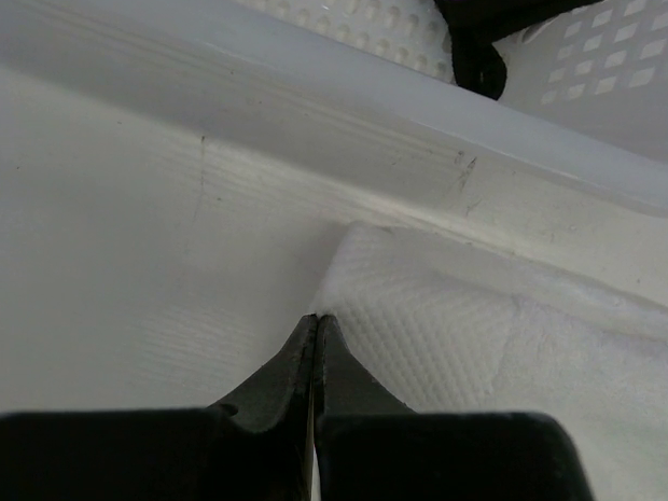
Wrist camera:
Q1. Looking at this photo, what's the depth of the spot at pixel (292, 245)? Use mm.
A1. 199 millimeters

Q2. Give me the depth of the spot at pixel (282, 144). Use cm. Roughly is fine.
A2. 19 centimeters

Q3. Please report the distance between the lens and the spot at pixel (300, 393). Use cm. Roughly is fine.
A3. 8 centimeters

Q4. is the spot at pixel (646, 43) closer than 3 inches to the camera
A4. no

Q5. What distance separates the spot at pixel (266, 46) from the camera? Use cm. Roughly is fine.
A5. 9 centimeters

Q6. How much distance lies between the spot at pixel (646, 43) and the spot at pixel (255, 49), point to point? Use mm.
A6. 141 millimeters

